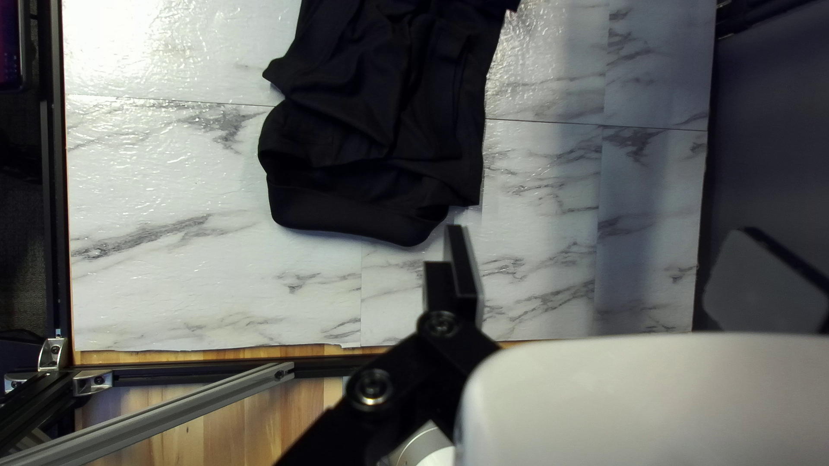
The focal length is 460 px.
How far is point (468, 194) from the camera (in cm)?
53.5
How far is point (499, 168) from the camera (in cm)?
56.2
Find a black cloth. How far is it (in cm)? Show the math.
Pixel: (372, 136)
Endpoints: (283, 94), (483, 126)
Apparent size = sqrt((483 - 283)**2 + (126 - 94)**2) = 203 px
Physical size ~ 23.0 cm
Depth = focal length * physical size / apparent size = 460 * 23.0 / 203 = 52.1 cm
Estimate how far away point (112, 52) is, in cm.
46.6
